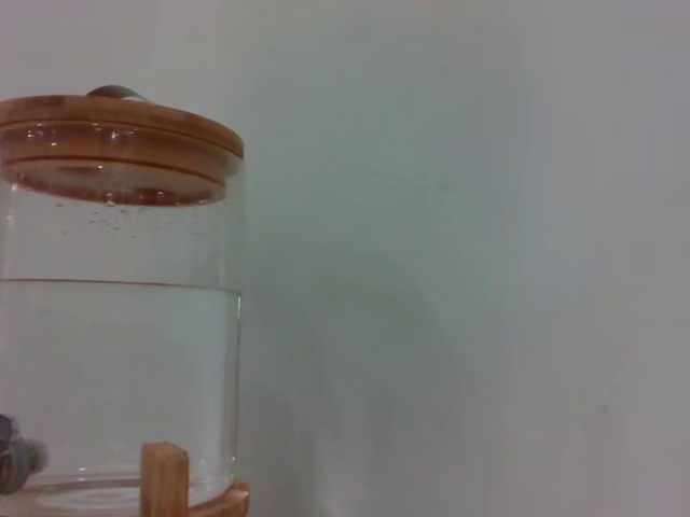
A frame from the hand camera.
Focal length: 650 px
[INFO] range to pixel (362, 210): 49.4 centimetres
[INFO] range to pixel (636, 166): 40.1 centimetres
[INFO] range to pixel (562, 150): 42.4 centimetres
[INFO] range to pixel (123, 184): 35.5 centimetres
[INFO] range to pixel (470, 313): 44.5 centimetres
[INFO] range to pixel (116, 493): 34.0 centimetres
